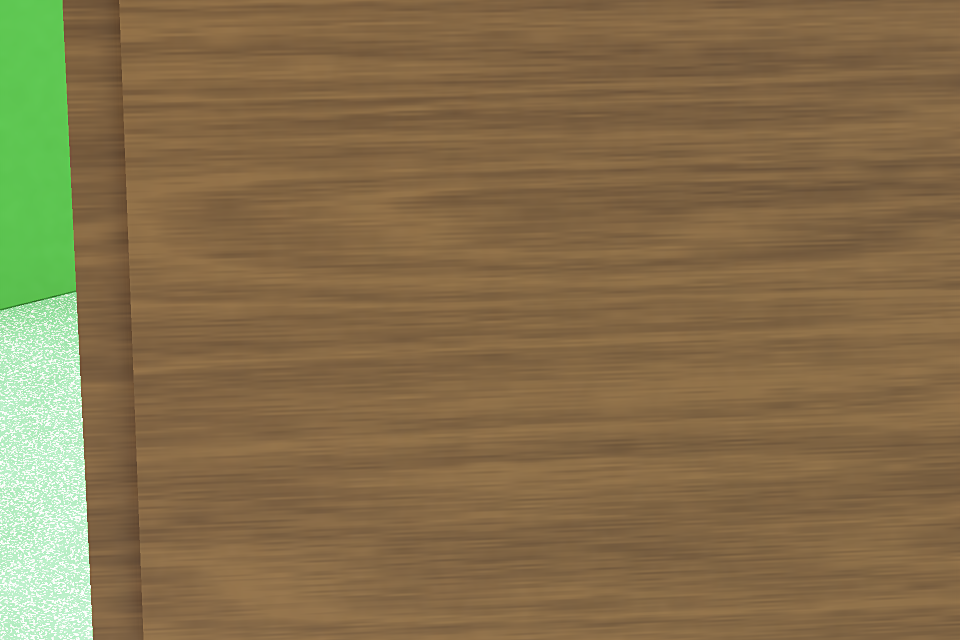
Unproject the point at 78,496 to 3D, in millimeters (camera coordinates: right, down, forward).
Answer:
(-400, 176, 2510)

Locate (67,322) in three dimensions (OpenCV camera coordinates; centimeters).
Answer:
(-47.3, 0.3, 288.8)

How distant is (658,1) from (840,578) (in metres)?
0.099

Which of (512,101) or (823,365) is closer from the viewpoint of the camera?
(512,101)

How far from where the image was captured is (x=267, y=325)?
36.0cm

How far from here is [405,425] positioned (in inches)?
14.52

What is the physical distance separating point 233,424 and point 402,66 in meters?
0.059

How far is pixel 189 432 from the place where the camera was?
36.5cm

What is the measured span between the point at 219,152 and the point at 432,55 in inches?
1.27

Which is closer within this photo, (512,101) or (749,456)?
(512,101)

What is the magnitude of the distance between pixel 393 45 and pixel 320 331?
0.044m

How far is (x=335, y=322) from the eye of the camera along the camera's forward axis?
36.1cm

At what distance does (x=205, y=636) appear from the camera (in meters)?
0.380

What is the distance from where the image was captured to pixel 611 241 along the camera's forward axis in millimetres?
361

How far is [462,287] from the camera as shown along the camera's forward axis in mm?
361

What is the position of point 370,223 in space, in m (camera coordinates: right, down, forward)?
(-0.015, -0.014, 0.355)

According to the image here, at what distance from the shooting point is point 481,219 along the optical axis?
35.7cm

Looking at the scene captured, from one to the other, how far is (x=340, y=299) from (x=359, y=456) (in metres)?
0.025

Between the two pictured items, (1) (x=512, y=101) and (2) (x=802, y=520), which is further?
(2) (x=802, y=520)

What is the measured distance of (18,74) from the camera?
9.236 ft
